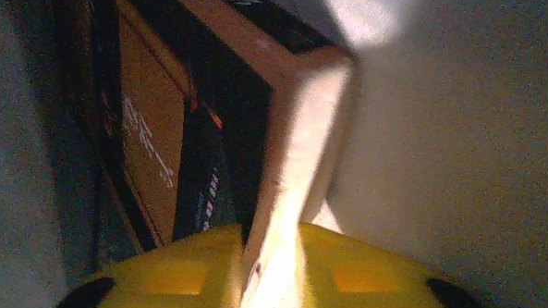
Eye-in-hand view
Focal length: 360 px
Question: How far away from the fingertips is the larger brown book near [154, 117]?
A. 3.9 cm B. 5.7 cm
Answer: B

